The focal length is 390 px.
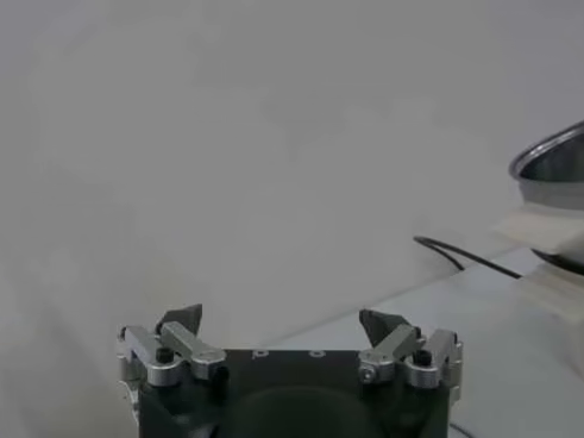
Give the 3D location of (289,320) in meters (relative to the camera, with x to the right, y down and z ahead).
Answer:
(-0.005, 0.179, 0.691)

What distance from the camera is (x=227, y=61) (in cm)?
59.7

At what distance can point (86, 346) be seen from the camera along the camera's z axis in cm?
64.5

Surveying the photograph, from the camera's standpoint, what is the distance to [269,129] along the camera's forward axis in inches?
24.57

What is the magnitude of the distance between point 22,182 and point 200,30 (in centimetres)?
36.5

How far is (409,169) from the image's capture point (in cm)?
67.3

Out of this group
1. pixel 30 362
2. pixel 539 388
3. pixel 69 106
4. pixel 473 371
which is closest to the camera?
pixel 539 388

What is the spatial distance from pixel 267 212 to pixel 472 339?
0.347 meters

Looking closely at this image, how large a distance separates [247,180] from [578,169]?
422 millimetres

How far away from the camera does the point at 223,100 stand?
60.5 cm

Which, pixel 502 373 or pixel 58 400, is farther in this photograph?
pixel 58 400

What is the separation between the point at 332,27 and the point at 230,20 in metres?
0.159

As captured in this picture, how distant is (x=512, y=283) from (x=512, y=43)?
15.11 inches

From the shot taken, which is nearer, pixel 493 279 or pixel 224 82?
pixel 224 82

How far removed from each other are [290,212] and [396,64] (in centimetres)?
29.0

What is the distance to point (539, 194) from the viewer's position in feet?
1.073

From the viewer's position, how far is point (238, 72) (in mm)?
602

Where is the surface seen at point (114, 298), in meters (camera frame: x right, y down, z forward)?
(-0.299, 0.133, 0.636)

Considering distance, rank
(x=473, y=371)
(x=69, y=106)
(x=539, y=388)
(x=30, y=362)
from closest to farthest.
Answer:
(x=539, y=388), (x=473, y=371), (x=69, y=106), (x=30, y=362)

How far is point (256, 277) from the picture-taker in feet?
2.188

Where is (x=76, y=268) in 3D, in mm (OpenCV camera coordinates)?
(-355, 81, 617)

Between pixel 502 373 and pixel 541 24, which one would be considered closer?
pixel 502 373

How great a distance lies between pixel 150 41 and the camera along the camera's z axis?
57.5cm
